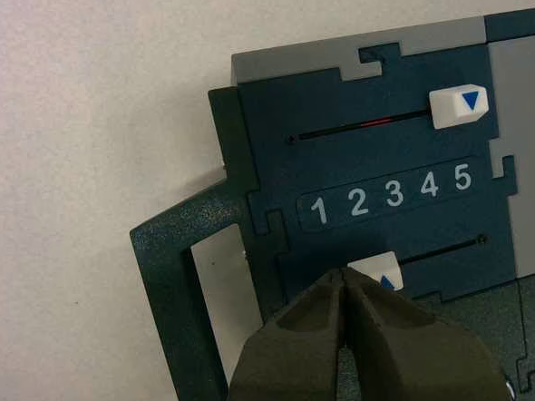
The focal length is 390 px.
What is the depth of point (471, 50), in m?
0.151
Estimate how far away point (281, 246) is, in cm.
14.4
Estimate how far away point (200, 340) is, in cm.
14.1
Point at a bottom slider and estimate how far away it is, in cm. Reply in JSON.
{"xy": [376, 266], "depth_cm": 14.7}
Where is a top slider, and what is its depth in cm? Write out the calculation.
Position in the image: (457, 105)
Edge pixels: (431, 111), (488, 100)
Apparent size = √((488 - 431)² + (111 - 100)²) = 58 px
Physical size ≈ 2.0 cm
Distance = focal length · physical size / apparent size = 390 · 2.0 / 58 = 13.4 cm
